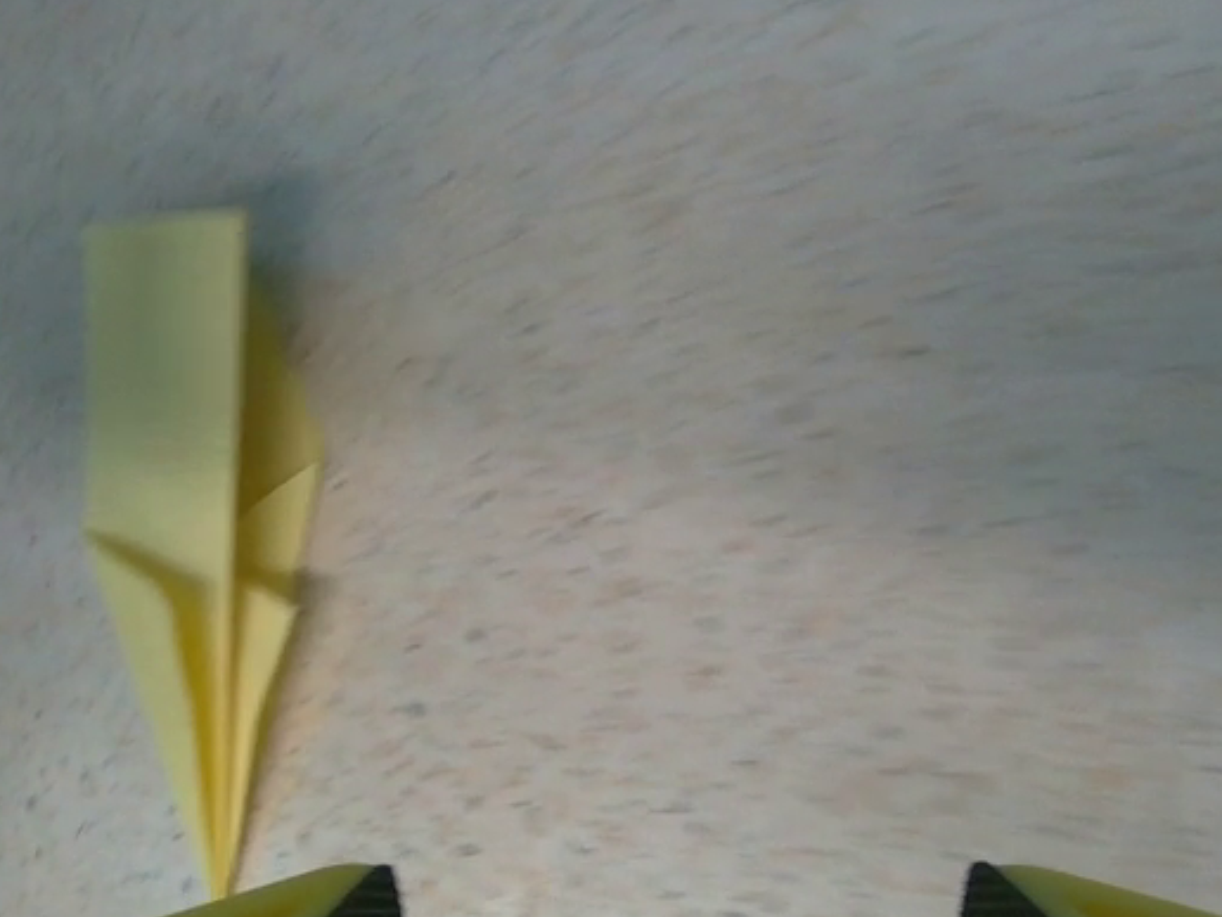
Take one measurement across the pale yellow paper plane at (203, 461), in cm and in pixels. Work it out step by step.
Physical span ~ 18.3 cm
Opposite edges: (203, 212), (203, 858)
Apparent span = 858 - 212 = 646 px
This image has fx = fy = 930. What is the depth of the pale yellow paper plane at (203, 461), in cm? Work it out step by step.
Distance from the camera = focal length * physical span / apparent span = 930 * 18.3 / 646 = 26.3 cm
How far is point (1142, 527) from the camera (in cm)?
18.1
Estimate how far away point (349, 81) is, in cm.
26.8
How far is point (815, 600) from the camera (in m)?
0.204
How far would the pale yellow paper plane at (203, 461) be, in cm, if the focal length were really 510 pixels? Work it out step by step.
Distance from the camera = focal length * physical span / apparent span = 510 * 18.3 / 646 = 14.4 cm
